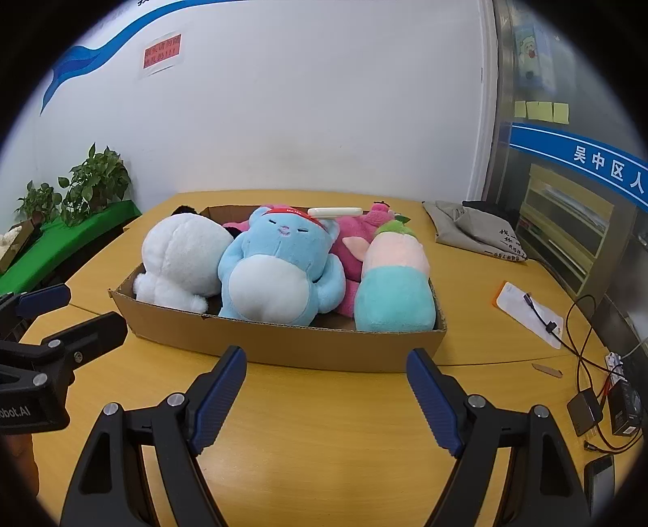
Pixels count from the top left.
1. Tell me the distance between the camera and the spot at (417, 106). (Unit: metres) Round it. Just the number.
0.72
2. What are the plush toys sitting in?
A shallow cardboard box.
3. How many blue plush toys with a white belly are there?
There is one.
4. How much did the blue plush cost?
The photo doesn't show its price, so I can't tell.
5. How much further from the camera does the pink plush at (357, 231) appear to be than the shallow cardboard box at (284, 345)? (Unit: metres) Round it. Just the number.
0.11
